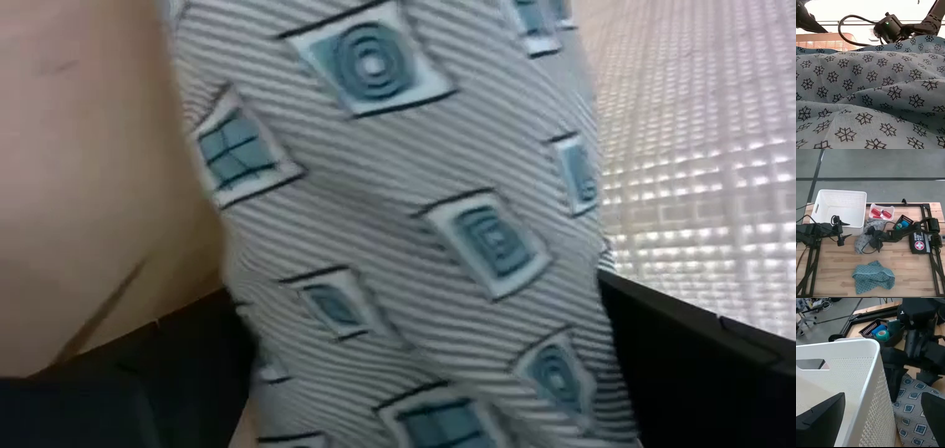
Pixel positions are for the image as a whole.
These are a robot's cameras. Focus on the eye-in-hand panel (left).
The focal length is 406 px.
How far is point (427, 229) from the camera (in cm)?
6.2
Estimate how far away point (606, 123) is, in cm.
14.1
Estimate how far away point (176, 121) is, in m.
0.098
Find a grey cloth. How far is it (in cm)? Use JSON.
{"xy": [372, 336], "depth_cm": 6.6}
